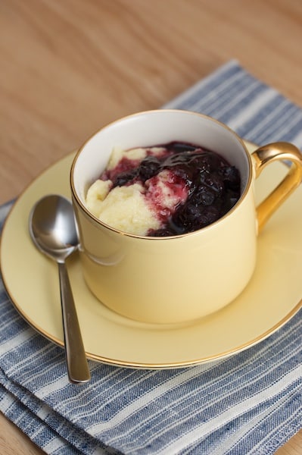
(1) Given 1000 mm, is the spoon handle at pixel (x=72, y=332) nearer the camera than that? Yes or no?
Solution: yes
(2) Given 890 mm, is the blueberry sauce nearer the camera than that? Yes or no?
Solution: yes
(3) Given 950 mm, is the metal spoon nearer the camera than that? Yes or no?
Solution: yes
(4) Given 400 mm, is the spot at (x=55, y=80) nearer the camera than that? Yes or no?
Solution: no
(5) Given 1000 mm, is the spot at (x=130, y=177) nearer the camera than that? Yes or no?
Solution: yes
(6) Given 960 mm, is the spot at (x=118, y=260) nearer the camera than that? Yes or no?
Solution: yes
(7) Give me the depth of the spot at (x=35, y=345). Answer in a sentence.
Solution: The spot at (x=35, y=345) sits 483 mm from the camera.
